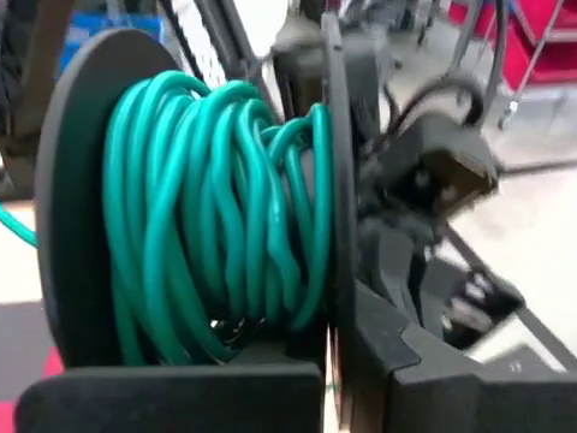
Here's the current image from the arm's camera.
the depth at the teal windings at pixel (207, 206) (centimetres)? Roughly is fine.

8 centimetres

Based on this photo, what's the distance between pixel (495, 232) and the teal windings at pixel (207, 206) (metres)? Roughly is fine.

1.93 metres

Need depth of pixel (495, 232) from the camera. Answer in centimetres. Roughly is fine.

175 centimetres

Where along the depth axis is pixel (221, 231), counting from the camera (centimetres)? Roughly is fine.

8 centimetres

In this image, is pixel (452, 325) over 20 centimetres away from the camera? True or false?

true

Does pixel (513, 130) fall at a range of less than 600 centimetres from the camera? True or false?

true

